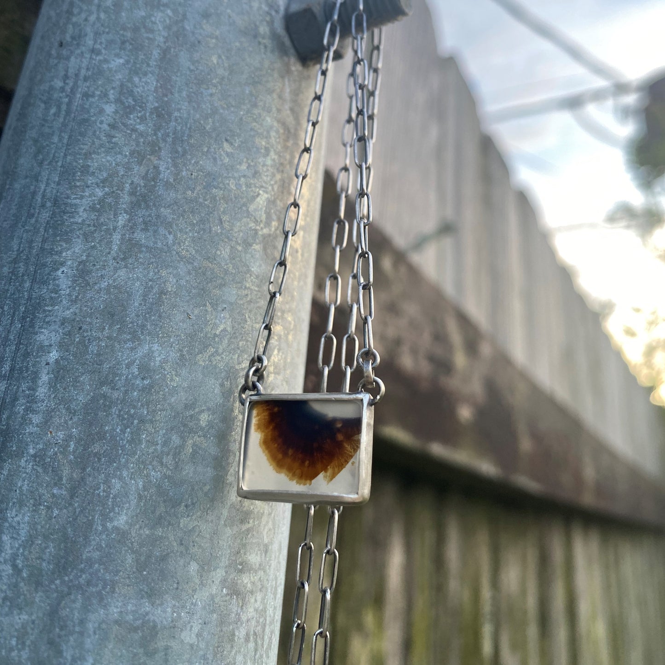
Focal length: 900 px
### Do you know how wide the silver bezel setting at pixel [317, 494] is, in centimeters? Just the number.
1.8

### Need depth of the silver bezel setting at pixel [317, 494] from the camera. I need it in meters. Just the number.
0.133

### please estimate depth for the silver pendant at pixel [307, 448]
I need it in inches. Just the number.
5.4

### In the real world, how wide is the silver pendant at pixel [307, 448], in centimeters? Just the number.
2.0

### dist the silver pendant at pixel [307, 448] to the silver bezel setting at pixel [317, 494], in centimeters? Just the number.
0.8

